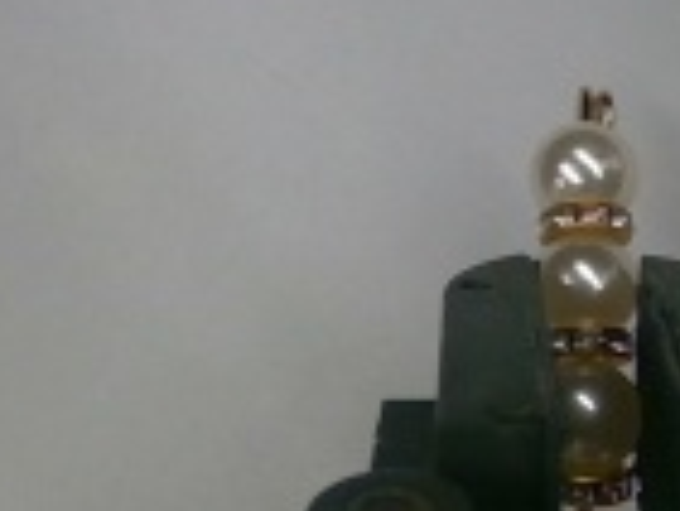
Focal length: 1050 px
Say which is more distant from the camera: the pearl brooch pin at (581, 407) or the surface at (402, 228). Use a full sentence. Between the pearl brooch pin at (581, 407) and the surface at (402, 228), the object deeper in the scene is the surface at (402, 228).
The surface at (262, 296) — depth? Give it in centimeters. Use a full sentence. The depth of the surface at (262, 296) is 15.3 cm.
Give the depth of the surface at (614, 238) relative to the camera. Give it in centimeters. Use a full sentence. The distance from the camera to the surface at (614, 238) comes out to 9.0 cm.
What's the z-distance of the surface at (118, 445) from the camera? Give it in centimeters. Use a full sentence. The camera sees the surface at (118, 445) at a depth of 15.6 cm.
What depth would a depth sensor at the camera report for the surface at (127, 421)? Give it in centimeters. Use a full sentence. Seen from the camera, the surface at (127, 421) lies at a depth of 15.6 cm.
